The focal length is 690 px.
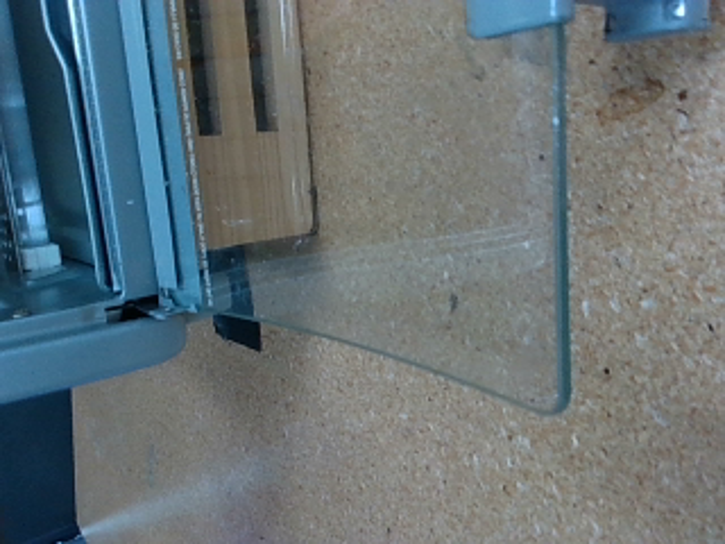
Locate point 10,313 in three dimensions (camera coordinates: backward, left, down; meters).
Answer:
(-0.243, 0.127, 0.015)

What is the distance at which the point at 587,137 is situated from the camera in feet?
0.628

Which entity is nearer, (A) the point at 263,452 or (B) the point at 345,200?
(B) the point at 345,200

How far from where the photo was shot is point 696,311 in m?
0.176

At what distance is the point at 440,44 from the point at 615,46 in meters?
0.064

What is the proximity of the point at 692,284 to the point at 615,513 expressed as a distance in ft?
0.248

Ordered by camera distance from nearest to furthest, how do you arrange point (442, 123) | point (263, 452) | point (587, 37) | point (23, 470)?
point (587, 37), point (442, 123), point (263, 452), point (23, 470)

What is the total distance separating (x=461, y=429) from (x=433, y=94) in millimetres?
120

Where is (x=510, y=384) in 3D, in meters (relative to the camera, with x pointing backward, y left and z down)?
(-0.229, -0.045, 0.037)

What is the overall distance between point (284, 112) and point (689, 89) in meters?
0.163

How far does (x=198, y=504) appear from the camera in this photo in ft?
1.585

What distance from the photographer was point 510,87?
20.9 cm

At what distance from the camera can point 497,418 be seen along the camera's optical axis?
0.781ft

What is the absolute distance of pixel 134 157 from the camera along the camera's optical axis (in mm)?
252

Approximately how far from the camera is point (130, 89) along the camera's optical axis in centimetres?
24.8

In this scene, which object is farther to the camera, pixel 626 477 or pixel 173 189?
pixel 173 189

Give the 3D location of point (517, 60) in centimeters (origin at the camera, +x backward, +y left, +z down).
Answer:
(-20.5, -4.2, -6.2)

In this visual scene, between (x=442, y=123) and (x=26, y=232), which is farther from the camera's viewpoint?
(x=26, y=232)

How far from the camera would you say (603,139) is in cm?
18.8

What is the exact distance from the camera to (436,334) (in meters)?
0.254

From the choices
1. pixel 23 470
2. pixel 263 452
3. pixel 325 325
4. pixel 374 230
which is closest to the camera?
pixel 374 230

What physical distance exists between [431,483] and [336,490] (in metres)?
0.075
